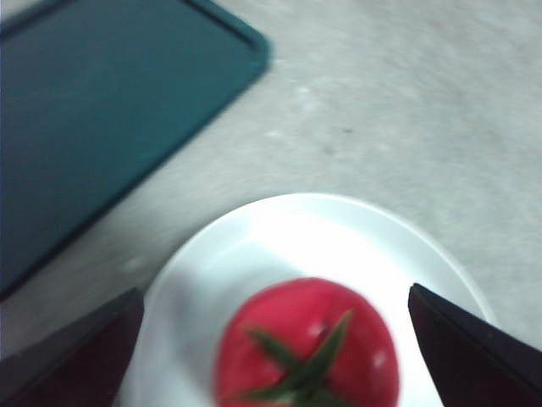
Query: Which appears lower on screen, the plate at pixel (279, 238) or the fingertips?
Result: the fingertips
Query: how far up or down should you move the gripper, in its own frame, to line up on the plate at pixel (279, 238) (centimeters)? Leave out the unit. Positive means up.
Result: -2.9
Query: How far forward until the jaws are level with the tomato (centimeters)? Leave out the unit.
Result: 1.6
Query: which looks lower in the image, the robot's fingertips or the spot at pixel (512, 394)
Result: the spot at pixel (512, 394)
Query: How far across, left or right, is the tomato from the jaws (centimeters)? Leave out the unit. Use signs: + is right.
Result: 1.1
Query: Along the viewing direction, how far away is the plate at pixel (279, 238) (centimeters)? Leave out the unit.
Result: 23.0
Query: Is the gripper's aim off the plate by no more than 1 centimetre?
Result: no
